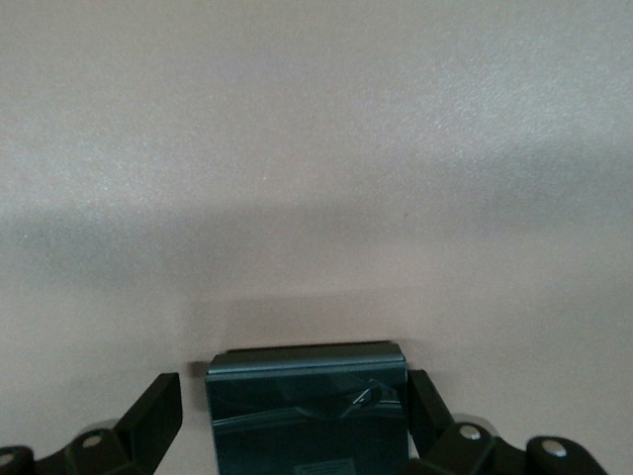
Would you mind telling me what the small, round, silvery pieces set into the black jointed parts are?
They look like metal fasteners, such as screws or pins, at the joints.
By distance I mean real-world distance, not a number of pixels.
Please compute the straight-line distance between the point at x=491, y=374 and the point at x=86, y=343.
0.155 m
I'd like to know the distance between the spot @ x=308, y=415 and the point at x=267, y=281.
0.049 m
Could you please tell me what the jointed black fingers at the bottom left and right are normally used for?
Gripping and holding objects.
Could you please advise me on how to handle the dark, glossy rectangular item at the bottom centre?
Touch it gently and keep hard or gritty things away from its shiny face to avoid scratches.
